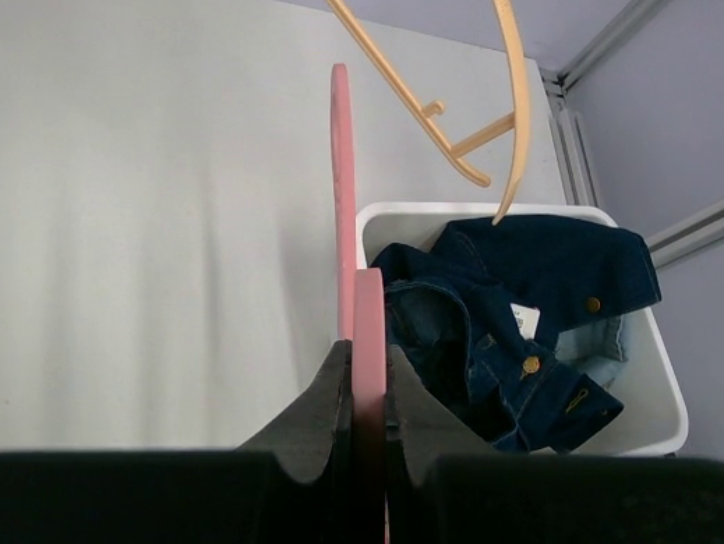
pixel [46, 69] depth estimate: 61.5 cm
relative depth pixel [583, 343] wrt pixel [142, 385]: 8.3 cm
pixel of the bin: [657, 412]
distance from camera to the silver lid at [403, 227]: Not in view
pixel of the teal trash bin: Not in frame
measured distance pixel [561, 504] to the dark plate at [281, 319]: Not found
